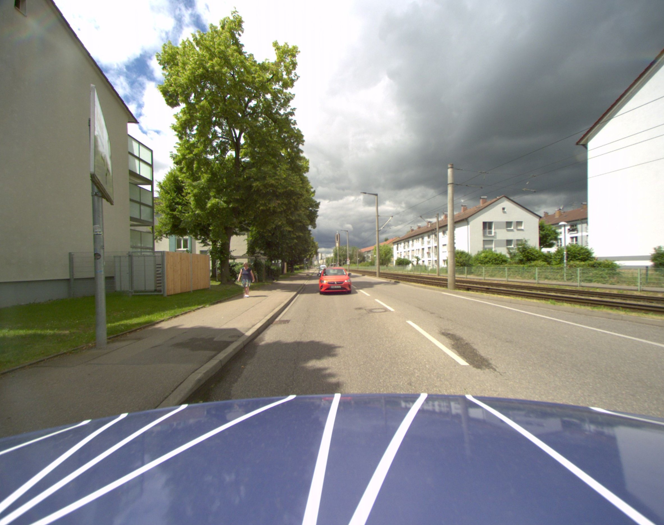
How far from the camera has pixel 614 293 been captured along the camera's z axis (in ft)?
40.9

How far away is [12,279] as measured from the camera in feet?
29.1

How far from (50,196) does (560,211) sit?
82.6 m

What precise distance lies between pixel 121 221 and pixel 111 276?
288cm

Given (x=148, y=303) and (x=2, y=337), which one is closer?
(x=2, y=337)

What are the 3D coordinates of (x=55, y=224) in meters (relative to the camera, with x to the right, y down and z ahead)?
(-10.79, -1.47, 10.30)

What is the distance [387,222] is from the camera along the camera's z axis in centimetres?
2906

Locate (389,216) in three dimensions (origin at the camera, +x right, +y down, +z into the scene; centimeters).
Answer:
(659, -526, 2913)

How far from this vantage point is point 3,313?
8.24 metres

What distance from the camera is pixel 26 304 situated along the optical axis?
368 inches

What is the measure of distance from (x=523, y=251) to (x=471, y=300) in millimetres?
21091

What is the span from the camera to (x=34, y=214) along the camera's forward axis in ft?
31.5

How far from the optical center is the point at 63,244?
10.6 meters

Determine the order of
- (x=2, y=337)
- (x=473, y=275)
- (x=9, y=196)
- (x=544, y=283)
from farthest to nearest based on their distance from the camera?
(x=473, y=275)
(x=544, y=283)
(x=9, y=196)
(x=2, y=337)

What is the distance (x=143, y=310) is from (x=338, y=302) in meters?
7.08

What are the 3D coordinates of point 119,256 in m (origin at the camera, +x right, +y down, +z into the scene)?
(-10.84, -0.30, 13.36)

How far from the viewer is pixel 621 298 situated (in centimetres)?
1019

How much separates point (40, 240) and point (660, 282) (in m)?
28.4

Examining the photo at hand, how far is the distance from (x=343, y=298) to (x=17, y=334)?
10.1 meters

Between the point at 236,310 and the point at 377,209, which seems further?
the point at 377,209

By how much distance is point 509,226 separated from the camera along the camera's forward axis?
1513 inches

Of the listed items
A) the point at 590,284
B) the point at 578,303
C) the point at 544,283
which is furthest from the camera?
the point at 544,283

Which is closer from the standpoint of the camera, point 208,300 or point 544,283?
point 208,300
